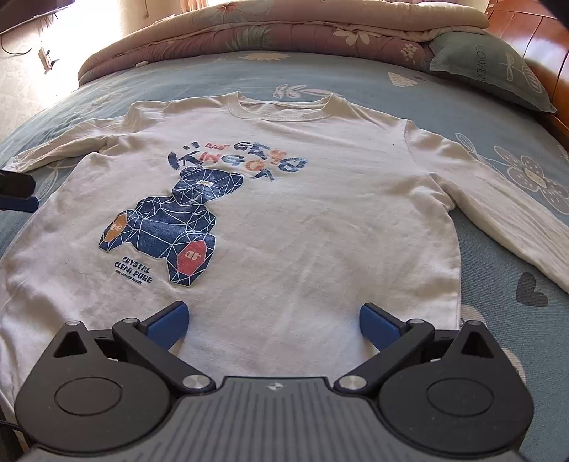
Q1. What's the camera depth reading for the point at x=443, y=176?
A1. 7.8in

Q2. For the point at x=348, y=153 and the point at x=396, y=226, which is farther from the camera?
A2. The point at x=348, y=153

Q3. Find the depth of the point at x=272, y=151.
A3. 9.9in

